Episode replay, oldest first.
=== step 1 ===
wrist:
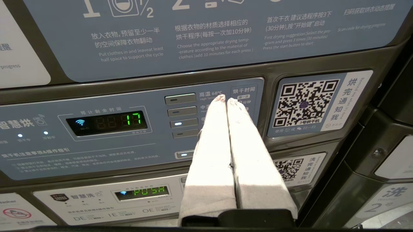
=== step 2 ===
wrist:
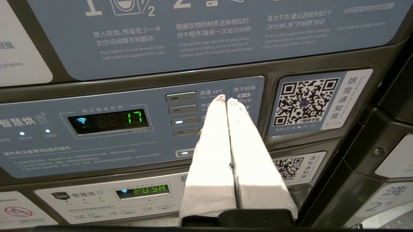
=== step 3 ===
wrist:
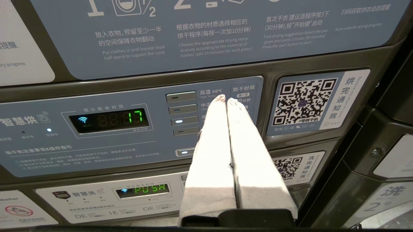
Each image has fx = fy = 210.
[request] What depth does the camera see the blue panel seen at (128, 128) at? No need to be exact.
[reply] I'd say 26 cm.
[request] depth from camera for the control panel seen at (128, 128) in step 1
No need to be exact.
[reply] Depth: 25 cm.
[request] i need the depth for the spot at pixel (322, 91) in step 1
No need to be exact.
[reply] It's roughly 26 cm from the lens.
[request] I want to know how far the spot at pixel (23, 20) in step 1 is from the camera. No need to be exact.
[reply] About 16 cm.
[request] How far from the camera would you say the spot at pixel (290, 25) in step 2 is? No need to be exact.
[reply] Somewhere near 20 cm.
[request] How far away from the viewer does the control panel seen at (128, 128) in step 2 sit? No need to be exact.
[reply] 25 cm from the camera.
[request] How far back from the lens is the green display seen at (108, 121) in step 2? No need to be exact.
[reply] It's 24 cm away.
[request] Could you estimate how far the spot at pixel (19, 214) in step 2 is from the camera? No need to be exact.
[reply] That's 35 cm.
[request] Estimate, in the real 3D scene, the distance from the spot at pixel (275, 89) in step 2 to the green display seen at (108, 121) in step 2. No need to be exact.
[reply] 20 cm or so.
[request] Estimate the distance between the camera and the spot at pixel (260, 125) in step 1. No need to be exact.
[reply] Roughly 29 cm.
